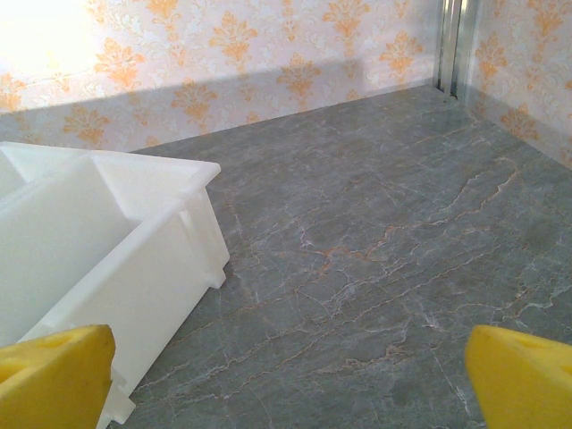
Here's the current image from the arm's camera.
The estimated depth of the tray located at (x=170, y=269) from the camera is 0.197 meters.
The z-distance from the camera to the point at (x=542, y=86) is 0.355 meters.
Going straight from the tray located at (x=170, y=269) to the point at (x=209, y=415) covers 0.078 meters.
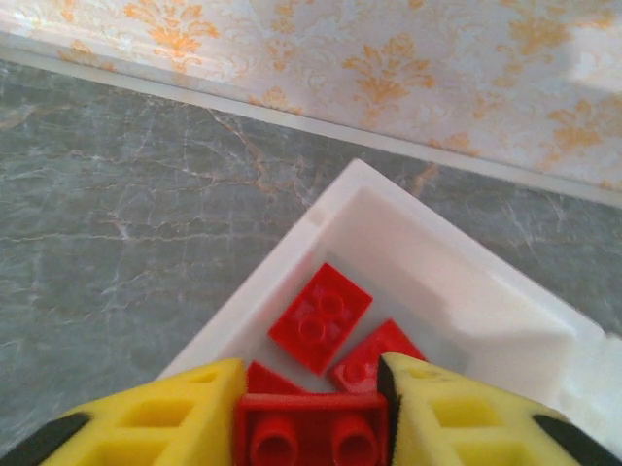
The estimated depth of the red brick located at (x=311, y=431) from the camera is 0.075 meters.
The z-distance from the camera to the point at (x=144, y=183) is 0.233 meters.
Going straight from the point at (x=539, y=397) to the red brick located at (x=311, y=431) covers 0.108 meters.
